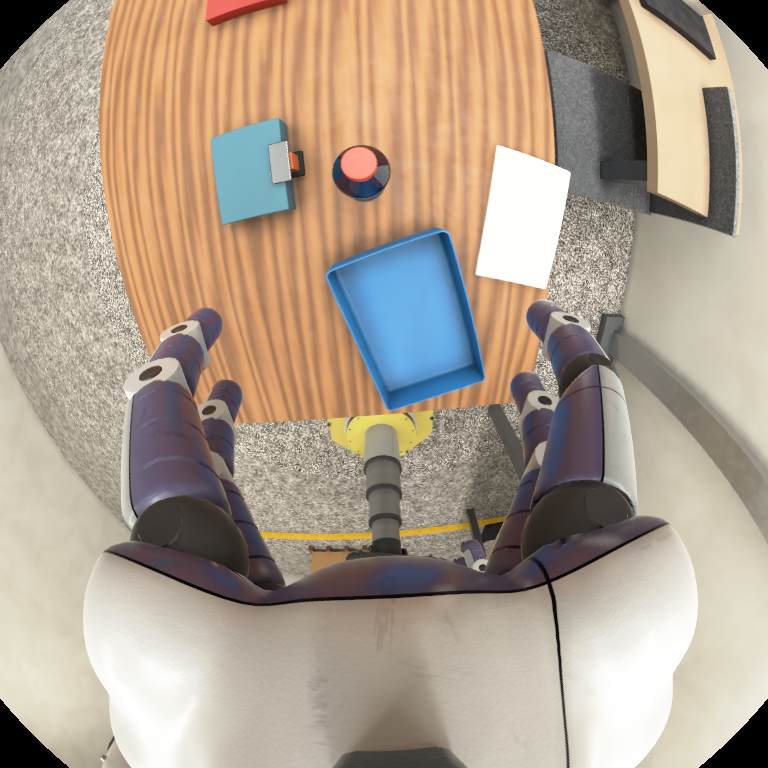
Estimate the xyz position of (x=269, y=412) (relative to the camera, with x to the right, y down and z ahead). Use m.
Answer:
(-0.238, 0.059, 0.588)

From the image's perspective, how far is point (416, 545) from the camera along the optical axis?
8.273ft

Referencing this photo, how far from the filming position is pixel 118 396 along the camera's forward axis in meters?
1.470

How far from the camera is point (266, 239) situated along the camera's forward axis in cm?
40.2

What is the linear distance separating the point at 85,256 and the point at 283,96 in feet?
5.502

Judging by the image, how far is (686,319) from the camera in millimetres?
816

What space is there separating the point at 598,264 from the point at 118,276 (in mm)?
2471

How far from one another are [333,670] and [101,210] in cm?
188.8

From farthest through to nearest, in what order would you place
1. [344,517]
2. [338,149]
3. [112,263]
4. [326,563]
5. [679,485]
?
1. [326,563]
2. [344,517]
3. [112,263]
4. [679,485]
5. [338,149]

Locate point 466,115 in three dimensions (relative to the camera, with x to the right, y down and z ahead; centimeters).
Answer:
(12.1, -39.5, 30.3)

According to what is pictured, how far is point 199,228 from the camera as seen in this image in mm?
377

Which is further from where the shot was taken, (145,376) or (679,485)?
(679,485)

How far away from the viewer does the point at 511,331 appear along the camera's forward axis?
50.7cm

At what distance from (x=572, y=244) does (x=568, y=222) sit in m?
0.109

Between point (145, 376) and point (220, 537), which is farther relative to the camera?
point (145, 376)

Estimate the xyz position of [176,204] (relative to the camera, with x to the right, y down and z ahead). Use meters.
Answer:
(-0.342, -0.296, 0.347)

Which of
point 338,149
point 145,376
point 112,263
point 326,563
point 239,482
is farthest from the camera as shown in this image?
point 326,563

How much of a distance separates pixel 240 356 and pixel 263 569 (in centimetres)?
49.0

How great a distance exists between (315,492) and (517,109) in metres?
2.185

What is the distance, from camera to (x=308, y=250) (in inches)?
16.47

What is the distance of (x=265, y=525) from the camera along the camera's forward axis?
227.1 cm

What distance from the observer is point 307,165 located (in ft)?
1.128

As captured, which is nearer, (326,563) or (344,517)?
(344,517)
